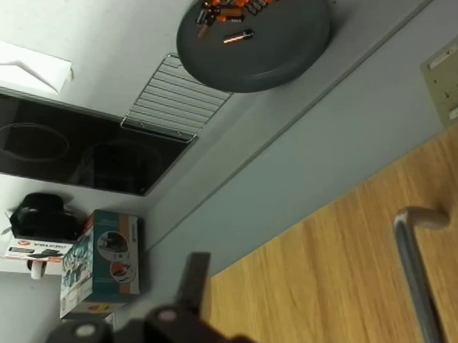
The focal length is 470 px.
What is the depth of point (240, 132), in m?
1.02
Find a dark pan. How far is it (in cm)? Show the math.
Pixel: (260, 43)
Edge pixels: (177, 51), (330, 29)
Size in pixels = sqrt((330 - 177)^2 + (51 - 29)^2) = 155 px
Actual size ≈ 25.9 cm
Distance = focal length * actual size / size in pixels = 470 * 25.9 / 155 = 78.5 cm
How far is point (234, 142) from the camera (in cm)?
103.9
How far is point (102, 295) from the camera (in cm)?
124.4
